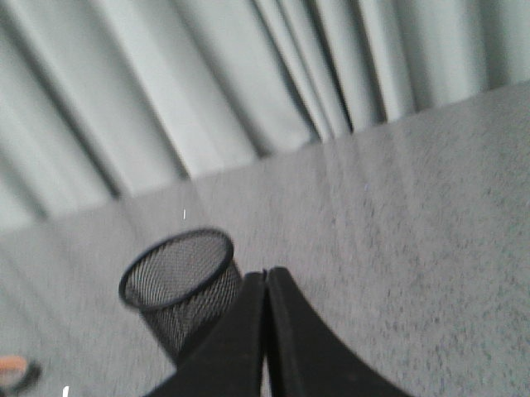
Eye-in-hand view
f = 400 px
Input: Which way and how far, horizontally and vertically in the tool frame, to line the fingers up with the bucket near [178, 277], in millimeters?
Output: 74 mm left, then 119 mm down
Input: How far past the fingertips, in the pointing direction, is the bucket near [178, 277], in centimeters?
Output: 19.8 cm
